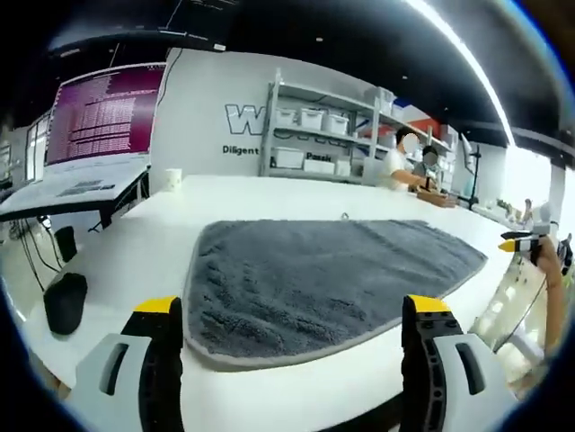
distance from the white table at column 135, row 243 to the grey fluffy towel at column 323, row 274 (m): 0.33
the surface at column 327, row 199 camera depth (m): 0.74
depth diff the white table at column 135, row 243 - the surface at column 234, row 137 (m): -2.26
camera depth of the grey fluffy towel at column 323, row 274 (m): 0.26
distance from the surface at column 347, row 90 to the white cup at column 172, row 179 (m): 3.29
